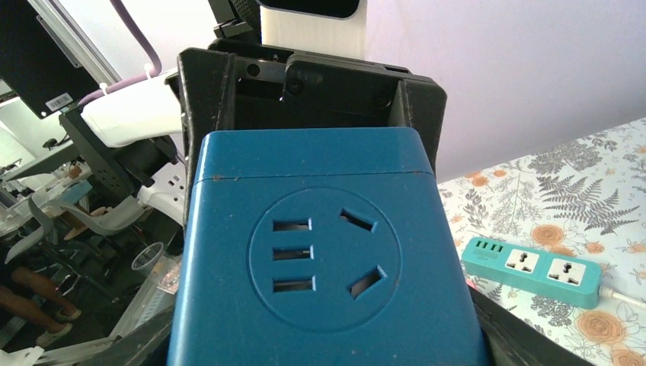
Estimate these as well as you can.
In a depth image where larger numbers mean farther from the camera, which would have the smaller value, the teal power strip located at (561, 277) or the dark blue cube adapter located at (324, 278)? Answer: the dark blue cube adapter
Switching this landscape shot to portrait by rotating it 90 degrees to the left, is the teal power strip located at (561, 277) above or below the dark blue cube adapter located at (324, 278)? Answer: above
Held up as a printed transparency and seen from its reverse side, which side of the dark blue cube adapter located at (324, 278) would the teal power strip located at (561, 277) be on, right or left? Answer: left
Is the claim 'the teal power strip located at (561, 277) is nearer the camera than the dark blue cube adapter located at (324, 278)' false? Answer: yes
